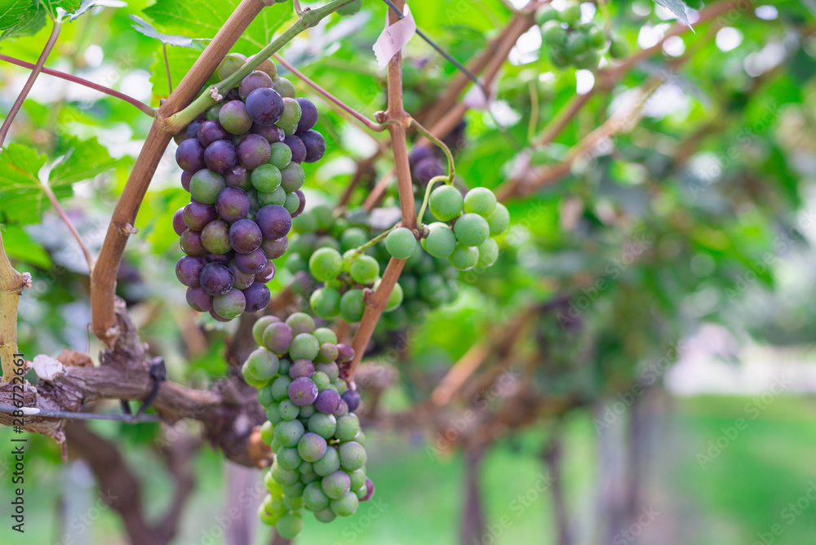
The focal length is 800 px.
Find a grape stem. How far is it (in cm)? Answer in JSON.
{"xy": [333, 98], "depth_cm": 50.3}
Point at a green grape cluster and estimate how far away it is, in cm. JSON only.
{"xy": [307, 423], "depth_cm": 49.6}
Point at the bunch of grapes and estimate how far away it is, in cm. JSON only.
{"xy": [241, 190], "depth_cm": 43.3}
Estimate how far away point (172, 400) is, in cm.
60.4
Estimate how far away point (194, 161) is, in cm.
43.2
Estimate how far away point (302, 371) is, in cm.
49.2
